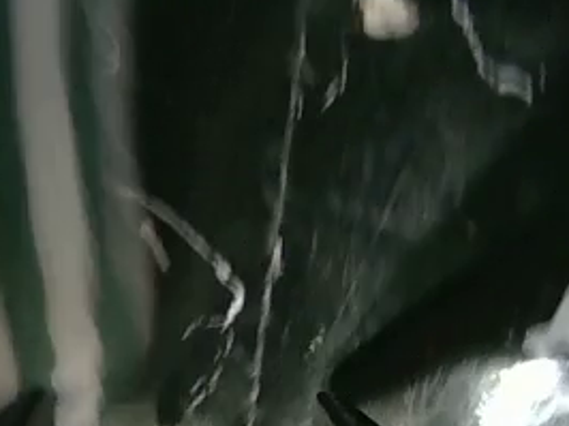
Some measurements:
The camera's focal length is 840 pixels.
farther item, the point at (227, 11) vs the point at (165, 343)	The point at (165, 343).
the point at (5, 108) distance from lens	121 millimeters.
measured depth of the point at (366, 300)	127 millimeters.
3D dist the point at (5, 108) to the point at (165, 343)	62 millimeters.
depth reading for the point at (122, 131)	128 millimeters.
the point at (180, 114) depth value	120 millimeters.
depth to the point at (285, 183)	119 millimeters.
